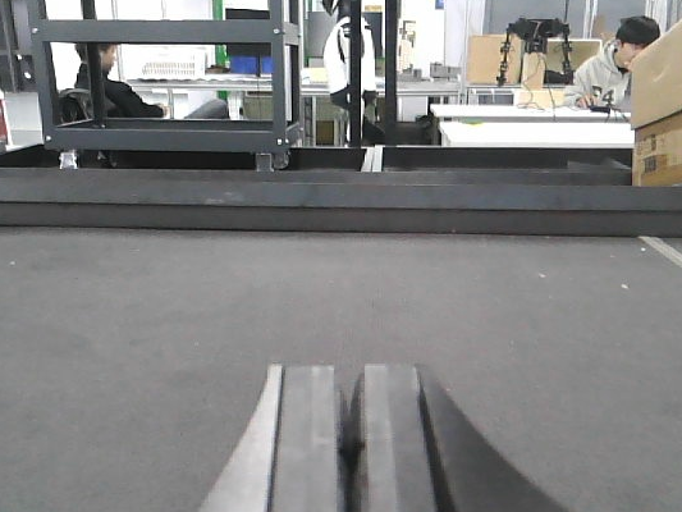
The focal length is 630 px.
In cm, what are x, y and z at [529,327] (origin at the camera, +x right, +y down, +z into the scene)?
(20.1, 7.6, 68.0)

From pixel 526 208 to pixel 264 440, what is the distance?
3.056 feet

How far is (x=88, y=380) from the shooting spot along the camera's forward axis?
1.906ft

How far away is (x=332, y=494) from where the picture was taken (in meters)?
0.08

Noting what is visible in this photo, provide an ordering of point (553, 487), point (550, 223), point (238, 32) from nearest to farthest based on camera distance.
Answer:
point (553, 487)
point (550, 223)
point (238, 32)

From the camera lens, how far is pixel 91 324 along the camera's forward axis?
69.1 cm

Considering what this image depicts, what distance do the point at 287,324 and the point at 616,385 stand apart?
329mm

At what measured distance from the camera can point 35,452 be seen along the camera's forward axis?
1.583 ft

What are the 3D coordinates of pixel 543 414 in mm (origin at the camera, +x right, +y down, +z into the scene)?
(166, 130, 526)

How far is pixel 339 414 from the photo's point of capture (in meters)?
0.10

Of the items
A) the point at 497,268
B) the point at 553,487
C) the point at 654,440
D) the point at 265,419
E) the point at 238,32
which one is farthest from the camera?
the point at 238,32

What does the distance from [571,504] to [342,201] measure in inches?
25.18

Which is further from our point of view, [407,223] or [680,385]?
[407,223]

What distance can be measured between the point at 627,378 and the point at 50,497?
47.8 centimetres

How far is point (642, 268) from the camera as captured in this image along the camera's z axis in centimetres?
84.2

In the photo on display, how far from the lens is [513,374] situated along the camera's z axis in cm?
58.8

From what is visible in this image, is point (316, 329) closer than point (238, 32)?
Yes

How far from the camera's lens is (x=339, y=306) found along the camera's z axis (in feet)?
2.42

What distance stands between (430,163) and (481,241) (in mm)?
917

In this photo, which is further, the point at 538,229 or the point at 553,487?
the point at 538,229

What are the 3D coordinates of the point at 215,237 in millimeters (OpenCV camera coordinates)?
(-196, -29, 992)

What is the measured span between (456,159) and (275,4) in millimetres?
657

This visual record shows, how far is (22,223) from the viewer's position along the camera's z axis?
1048mm
